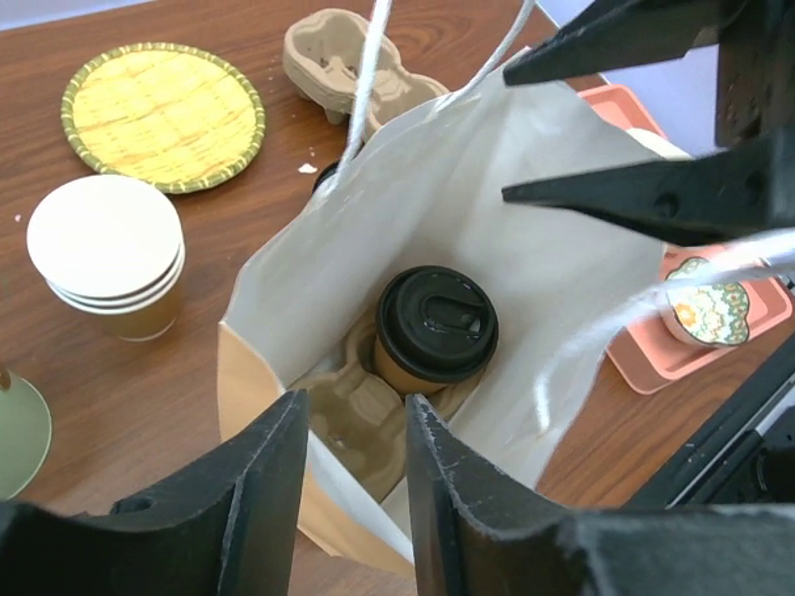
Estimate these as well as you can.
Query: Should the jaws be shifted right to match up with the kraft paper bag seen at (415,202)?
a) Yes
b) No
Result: a
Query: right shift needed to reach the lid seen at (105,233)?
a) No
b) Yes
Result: a
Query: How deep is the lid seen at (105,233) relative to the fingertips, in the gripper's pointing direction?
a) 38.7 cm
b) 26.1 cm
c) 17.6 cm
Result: c
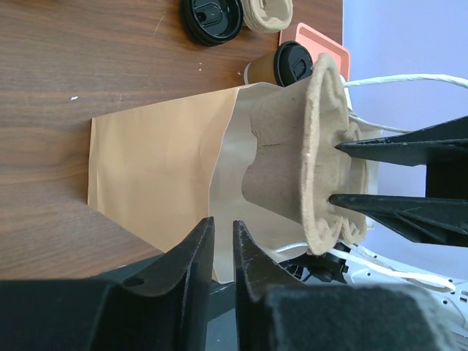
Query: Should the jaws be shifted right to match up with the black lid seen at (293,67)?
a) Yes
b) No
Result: a
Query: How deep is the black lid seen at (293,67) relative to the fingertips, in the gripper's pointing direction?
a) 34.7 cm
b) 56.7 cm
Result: a
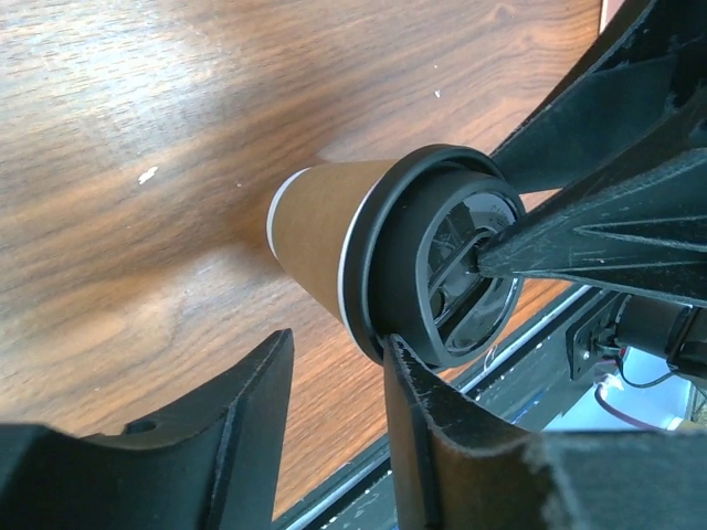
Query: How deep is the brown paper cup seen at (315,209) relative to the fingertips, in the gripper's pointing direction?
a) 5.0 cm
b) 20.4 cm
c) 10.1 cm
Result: a
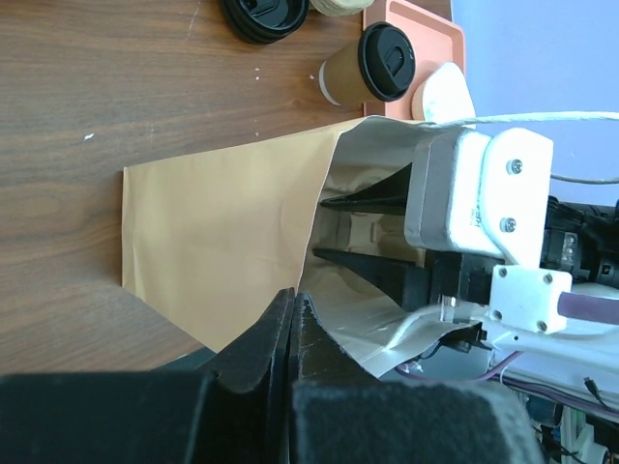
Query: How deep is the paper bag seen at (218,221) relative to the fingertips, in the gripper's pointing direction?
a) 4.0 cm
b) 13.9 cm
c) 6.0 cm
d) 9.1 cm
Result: c
